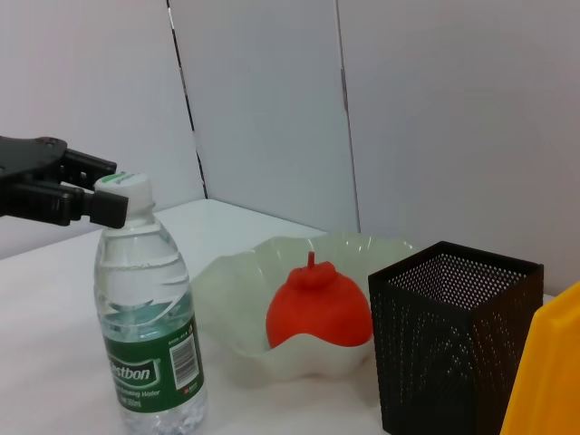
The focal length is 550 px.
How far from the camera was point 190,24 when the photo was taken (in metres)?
0.85

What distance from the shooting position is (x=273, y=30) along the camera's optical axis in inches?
27.22

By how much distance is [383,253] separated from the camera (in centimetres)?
53.2

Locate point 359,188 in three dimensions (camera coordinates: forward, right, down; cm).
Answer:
(65.5, 7.5, -3.6)

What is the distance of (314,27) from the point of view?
63.2cm

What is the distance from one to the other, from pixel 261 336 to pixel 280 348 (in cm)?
11.6

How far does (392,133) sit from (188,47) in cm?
43.9

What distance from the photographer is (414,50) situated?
0.53 m

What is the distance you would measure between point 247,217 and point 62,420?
18.30 inches

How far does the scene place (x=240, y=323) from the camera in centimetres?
49.8

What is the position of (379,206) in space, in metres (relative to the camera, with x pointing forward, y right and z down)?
(0.637, 0.096, -0.015)

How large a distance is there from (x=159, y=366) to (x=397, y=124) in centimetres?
34.8

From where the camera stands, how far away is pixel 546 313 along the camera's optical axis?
0.808ft

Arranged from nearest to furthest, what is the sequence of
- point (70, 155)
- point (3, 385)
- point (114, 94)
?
point (70, 155) → point (3, 385) → point (114, 94)

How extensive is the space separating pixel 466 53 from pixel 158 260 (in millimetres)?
321

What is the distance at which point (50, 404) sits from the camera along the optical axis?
44.4 centimetres

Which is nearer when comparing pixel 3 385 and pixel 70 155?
pixel 70 155

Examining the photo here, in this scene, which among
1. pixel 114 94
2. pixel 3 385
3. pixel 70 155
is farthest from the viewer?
pixel 114 94

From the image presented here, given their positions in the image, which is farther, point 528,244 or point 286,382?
point 528,244

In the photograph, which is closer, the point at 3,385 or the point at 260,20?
the point at 3,385

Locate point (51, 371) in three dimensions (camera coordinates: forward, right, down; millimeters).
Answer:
(492, -218, 135)

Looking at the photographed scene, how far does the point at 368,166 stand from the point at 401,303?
33.6 cm

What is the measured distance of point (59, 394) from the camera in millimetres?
455
